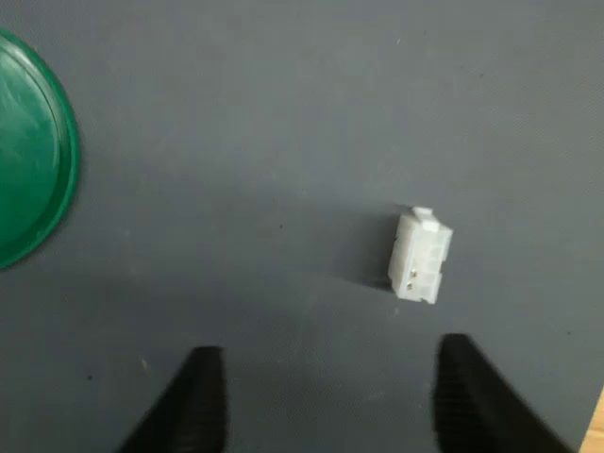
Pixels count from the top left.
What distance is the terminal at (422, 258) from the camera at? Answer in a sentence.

The terminal at (422, 258) lies at roughly 0.180 meters from the camera.

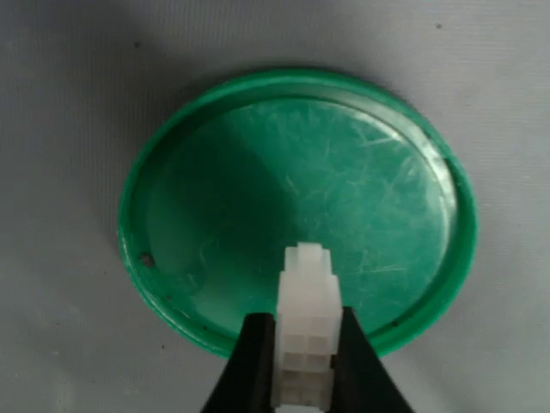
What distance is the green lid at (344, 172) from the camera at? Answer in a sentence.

The green lid at (344, 172) lies at roughly 0.121 meters from the camera.

